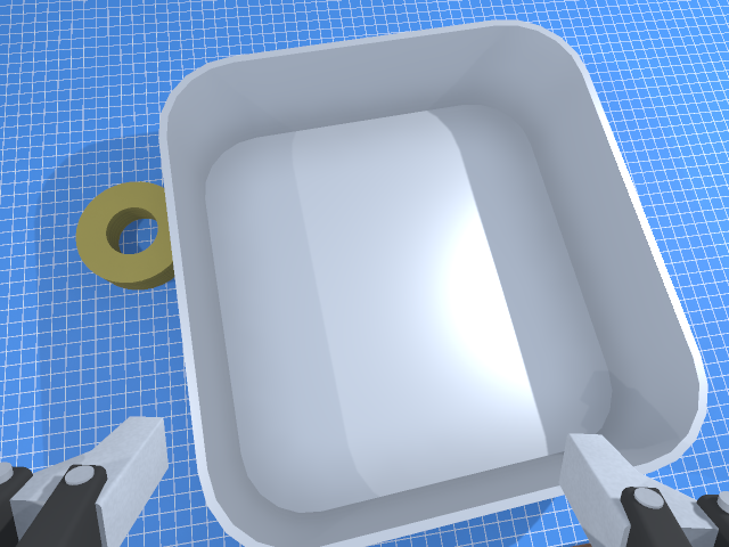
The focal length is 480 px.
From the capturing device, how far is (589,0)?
403 millimetres

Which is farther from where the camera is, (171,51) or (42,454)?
(171,51)

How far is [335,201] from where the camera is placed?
33.7cm

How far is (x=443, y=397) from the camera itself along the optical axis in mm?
305

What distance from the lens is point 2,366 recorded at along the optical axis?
29.8 cm

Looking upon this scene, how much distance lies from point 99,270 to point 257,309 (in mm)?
99

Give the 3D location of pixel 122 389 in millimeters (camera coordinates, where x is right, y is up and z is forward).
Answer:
(-150, -72, 298)

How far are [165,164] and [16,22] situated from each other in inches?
9.36

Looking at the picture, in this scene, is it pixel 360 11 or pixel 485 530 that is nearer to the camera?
pixel 485 530

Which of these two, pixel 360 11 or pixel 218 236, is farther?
pixel 360 11

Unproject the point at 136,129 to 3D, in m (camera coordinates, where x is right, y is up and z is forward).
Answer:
(-0.165, 0.104, 0.348)

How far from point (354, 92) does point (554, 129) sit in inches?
5.36

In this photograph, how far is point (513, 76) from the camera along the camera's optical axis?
331 mm

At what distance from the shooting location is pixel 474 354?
1.028 feet

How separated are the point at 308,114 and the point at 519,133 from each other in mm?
158

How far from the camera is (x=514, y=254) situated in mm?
334

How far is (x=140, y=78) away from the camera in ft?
1.179
